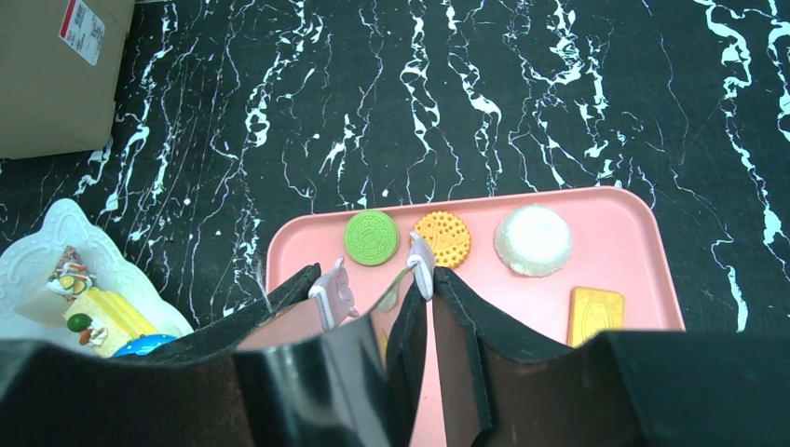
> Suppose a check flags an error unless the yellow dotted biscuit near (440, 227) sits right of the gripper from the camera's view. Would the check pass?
yes
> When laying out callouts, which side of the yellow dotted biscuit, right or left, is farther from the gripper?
right
